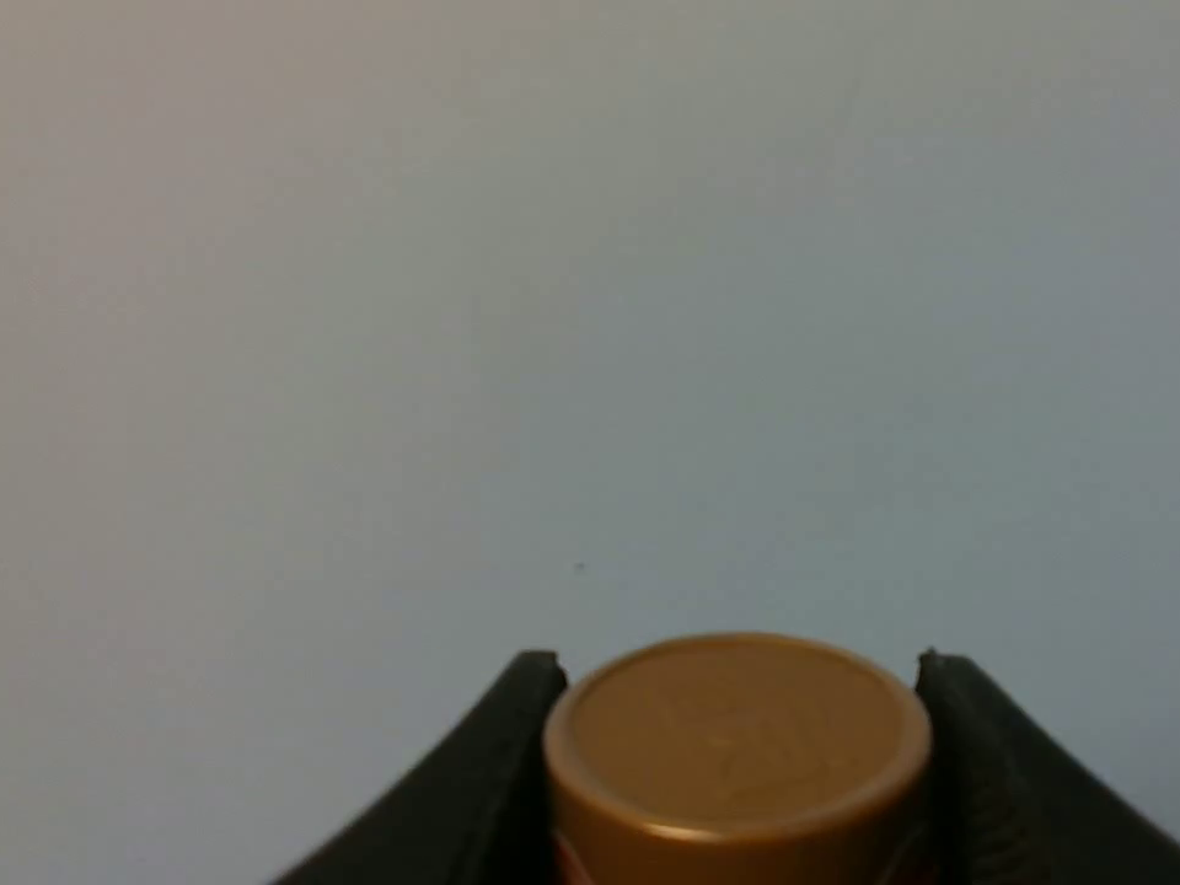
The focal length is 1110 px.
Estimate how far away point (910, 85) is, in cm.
30.8
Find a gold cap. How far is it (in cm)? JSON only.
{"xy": [735, 747], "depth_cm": 9.1}
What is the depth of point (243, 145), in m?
0.283
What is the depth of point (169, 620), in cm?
31.1
